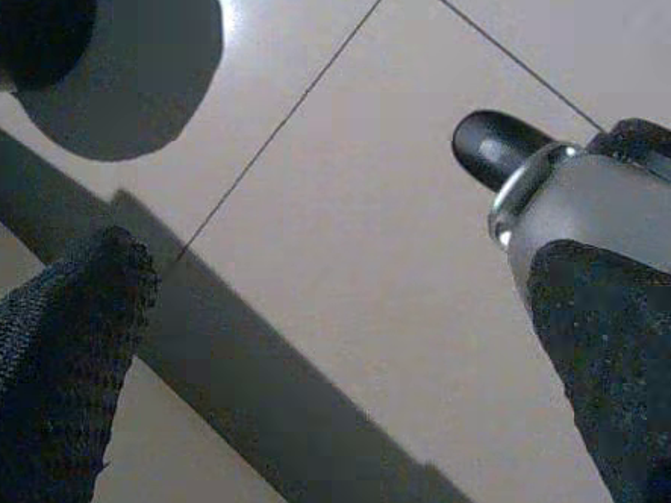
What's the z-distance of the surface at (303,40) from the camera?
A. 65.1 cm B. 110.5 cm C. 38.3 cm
A
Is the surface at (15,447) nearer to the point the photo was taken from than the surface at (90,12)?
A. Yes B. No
A
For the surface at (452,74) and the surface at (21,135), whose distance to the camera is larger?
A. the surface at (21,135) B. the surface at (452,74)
A
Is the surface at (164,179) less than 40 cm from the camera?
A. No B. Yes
A
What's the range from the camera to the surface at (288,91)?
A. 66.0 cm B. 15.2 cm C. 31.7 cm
A
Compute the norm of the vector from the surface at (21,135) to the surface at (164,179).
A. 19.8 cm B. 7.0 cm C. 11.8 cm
A
